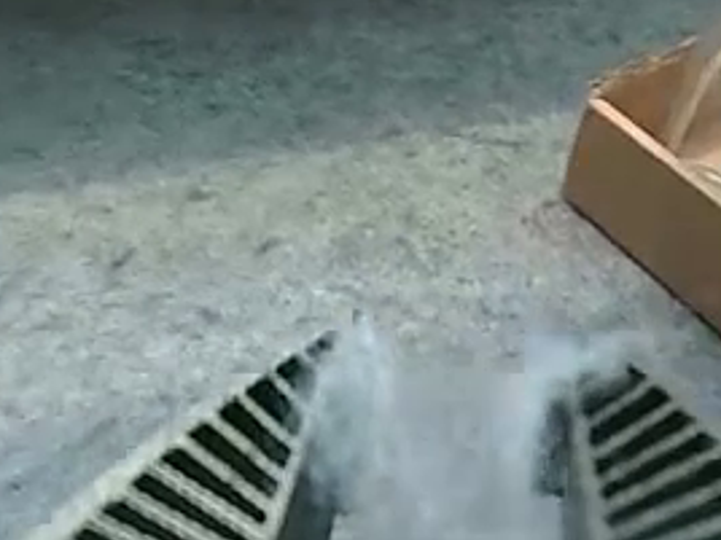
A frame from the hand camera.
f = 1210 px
distance to point [474, 213] minus distance to point [36, 447]: 7.9 cm
depth at point [396, 127]: 40.0 cm
point [415, 286] depth from viewpoint: 35.1 cm
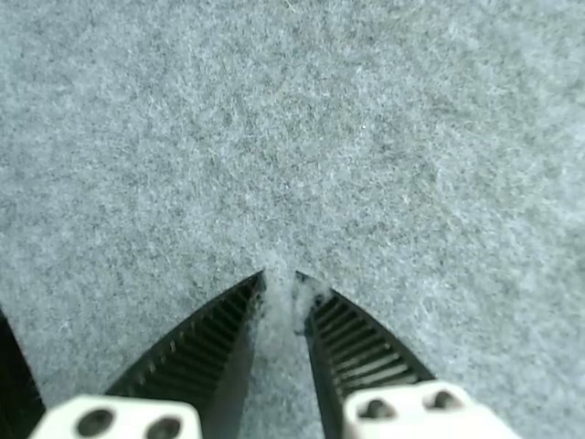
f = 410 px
depth at point [551, 157]: 12.1 cm
point [309, 116] depth from viewpoint: 13.2 cm
